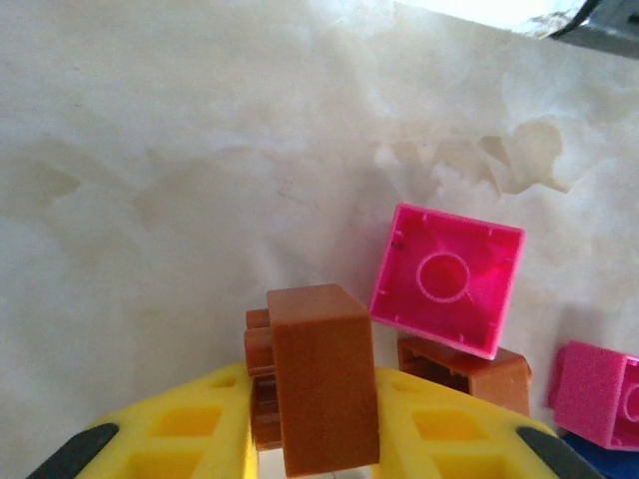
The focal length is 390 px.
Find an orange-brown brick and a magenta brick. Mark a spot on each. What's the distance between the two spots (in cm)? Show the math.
Orange-brown brick: at (319, 374), depth ≈ 7.4 cm
Magenta brick: at (446, 279), depth ≈ 9.9 cm
Gap in the image plane ≈ 3.6 cm
Depth gap = 9.9 - 7.4 = 2.5 cm
Straight-line distance = √(gap in the image plane² + depth gap²) = √(3.6² + 2.5²) = 4.4 cm
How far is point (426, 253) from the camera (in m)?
0.102
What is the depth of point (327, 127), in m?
0.112
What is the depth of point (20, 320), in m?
0.087
